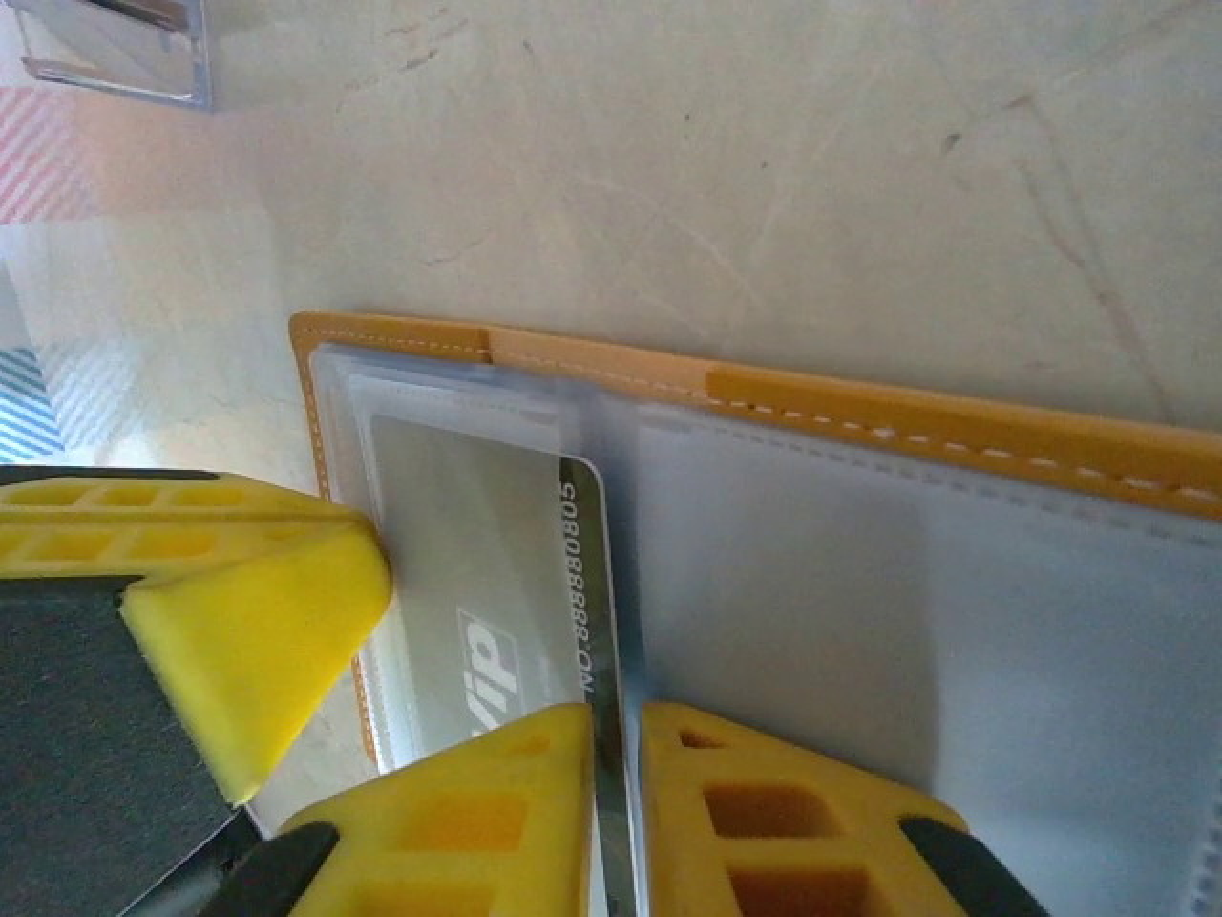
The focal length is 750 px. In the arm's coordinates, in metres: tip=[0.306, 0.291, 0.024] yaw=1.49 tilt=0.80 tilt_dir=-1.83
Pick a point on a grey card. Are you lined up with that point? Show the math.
Grey card: at (478, 574)
Where the gripper would land, going straight down: (622, 738)
Offset right in the picture ≈ -0.031 m
Offset up in the picture ≈ 0.011 m
Picture right, in the arm's axes = (cos(yaw), sin(yaw)) = (cos(1.49), sin(1.49)) = (0.081, 0.997)
Picture up, in the arm's axes = (-sin(yaw), cos(yaw)) = (-0.997, 0.081)
Move = offset right × picture right + offset up × picture up = -0.031 × (0.081, 0.997) + 0.011 × (-0.997, 0.081) = (-0.013, -0.030) m
Goal = tip + move = (0.306, 0.291) + (-0.013, -0.030) = (0.293, 0.261) m
Distance to move = √((-0.013)² + (-0.030)²) = 0.033 m
Lined up (within 0.02 m)? 0.033 ≥ 0.02, so no
